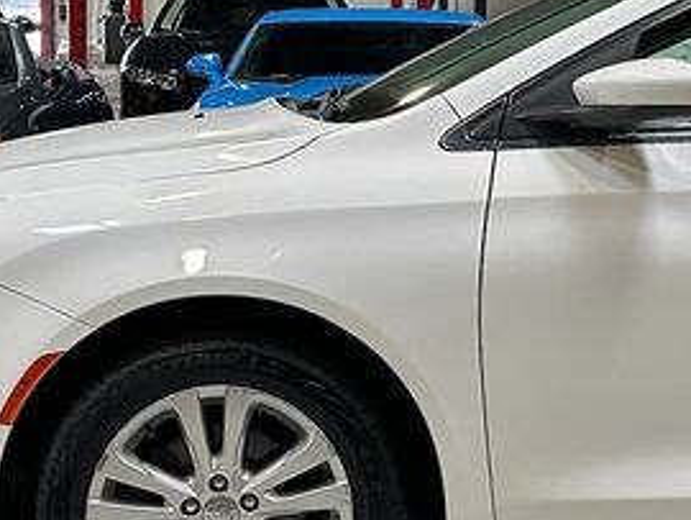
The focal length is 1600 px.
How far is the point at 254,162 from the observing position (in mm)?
3218

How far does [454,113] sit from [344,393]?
1.92ft

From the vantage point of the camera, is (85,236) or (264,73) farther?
(264,73)

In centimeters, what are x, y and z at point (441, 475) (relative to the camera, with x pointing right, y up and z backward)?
(19, -42, -313)

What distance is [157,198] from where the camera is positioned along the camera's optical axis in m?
3.17

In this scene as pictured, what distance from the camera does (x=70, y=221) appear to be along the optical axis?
3.18m

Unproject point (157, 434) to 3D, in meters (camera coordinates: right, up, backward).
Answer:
(-0.37, -0.34, -3.26)

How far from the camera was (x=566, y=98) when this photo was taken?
3.11 m

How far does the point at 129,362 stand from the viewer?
3.21m

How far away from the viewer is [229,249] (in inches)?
122

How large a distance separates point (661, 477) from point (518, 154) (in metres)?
0.68

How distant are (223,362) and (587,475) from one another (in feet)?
2.42

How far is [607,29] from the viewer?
3.17m

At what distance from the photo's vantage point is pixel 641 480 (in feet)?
10.1

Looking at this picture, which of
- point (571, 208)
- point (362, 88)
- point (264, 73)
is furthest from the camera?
point (264, 73)

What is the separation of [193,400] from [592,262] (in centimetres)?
83

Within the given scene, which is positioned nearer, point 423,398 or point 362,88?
point 423,398

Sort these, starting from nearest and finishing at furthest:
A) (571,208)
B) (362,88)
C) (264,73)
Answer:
(571,208)
(362,88)
(264,73)

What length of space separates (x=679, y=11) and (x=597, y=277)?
584 millimetres

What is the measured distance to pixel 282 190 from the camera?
3.12 m

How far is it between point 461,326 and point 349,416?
0.98 feet

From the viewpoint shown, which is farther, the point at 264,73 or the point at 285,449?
the point at 264,73

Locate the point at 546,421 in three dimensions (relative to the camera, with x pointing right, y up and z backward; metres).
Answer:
(0.39, -0.31, -3.07)
